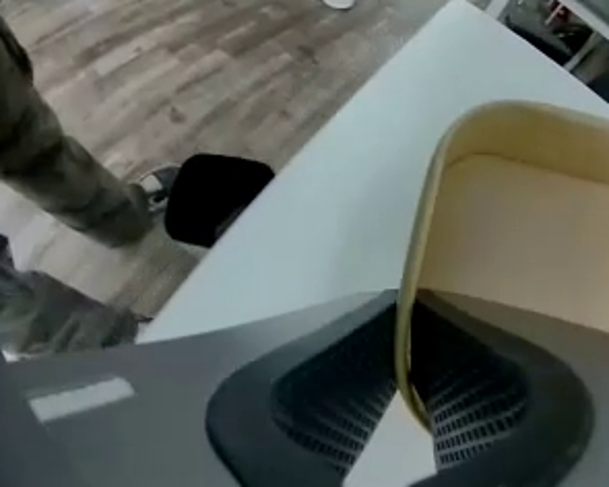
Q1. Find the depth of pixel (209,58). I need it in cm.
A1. 113.2

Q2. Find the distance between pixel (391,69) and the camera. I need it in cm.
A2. 21.2

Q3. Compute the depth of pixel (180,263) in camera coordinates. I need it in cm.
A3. 93.0

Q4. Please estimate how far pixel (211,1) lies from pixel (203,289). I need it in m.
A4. 1.629

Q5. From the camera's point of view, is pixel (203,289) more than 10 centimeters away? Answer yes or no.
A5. yes

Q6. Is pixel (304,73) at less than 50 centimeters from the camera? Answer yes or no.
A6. no

